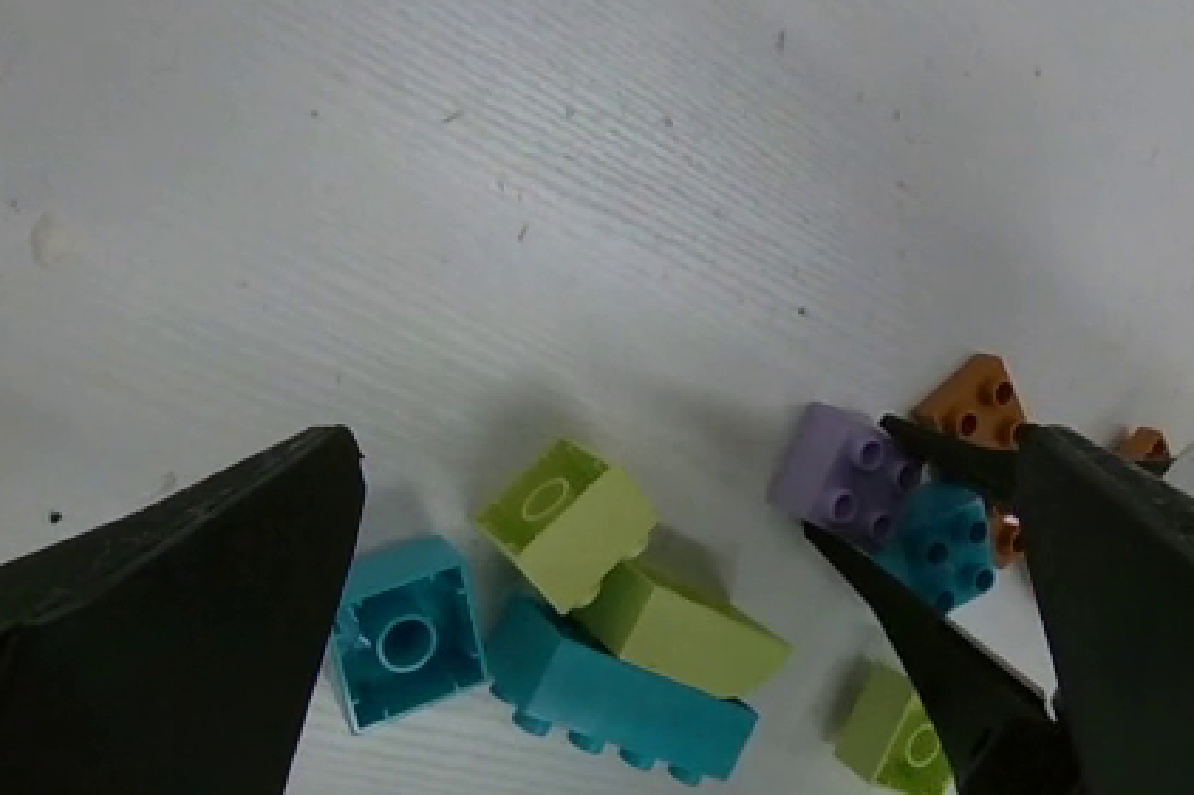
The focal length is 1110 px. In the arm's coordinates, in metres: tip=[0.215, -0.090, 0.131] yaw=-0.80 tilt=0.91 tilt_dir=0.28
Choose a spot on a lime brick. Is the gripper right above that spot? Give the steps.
Lime brick: pixel (680, 632)
Going straight down, the gripper lands at: (420, 348)
Gap right in the image ≈ 0.052 m
Gap up in the image ≈ -0.070 m
Image right, in the arm's axes = (cos(yaw), sin(yaw)) = (cos(-0.80), sin(-0.80)) = (0.697, -0.717)
Image up, in the arm's axes = (-sin(yaw), cos(yaw)) = (0.717, 0.697)
Move = gap right × image right + gap up × image up = 0.052 × (0.697, -0.717) + (-0.070) × (0.717, 0.697) = (-0.014, -0.086) m
Goal = tip + move = (0.215, -0.090) + (-0.014, -0.086) = (0.201, -0.176) m
Distance to move = √((-0.014)² + (-0.086)²) = 0.087 m
Lined up (within 0.02 m)? 0.087 ≥ 0.02, so no
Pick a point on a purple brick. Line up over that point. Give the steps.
Purple brick: pixel (844, 482)
Going straight down, the gripper lands at: (420, 348)
Gap right in the image ≈ 0.110 m
Gap up in the image ≈ -0.043 m
Image right, in the arm's axes = (cos(yaw), sin(yaw)) = (cos(-0.80), sin(-0.80)) = (0.697, -0.717)
Image up, in the arm's axes = (-sin(yaw), cos(yaw)) = (0.717, 0.697)
Move = gap right × image right + gap up × image up = 0.110 × (0.697, -0.717) + (-0.043) × (0.717, 0.697) = (0.046, -0.109) m
Goal = tip + move = (0.215, -0.090) + (0.046, -0.109) = (0.261, -0.199) m
Distance to move = √(0.046² + (-0.109)²) = 0.118 m
Lined up to begin with (within 0.02 m)? 0.118 ≥ 0.02, so no
